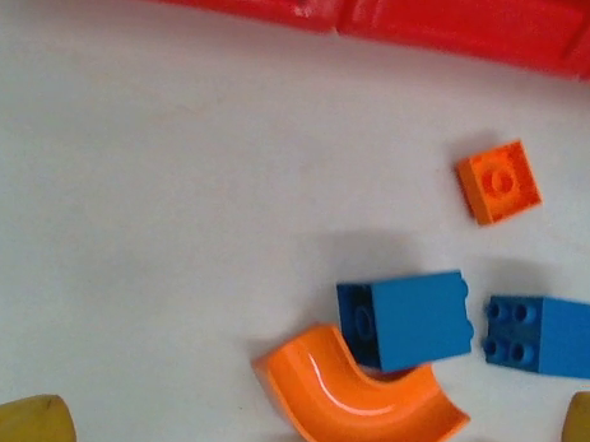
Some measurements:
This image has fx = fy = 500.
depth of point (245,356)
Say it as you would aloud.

One hundred eighty-seven millimetres.

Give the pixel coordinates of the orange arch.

(353,406)

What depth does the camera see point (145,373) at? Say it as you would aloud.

One hundred seventy-five millimetres.

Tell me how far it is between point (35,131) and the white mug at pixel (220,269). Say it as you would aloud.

Not visible.

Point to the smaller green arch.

Not found.

